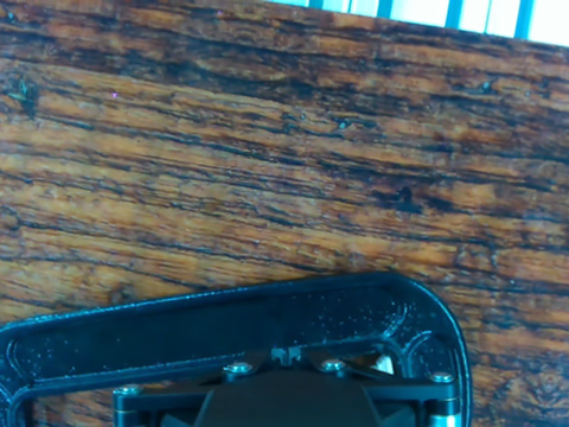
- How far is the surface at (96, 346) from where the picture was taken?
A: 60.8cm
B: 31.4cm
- B
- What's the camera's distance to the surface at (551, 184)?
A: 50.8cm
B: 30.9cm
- B
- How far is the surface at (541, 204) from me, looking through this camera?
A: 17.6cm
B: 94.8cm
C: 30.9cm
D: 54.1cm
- C
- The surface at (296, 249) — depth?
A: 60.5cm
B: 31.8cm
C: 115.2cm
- B
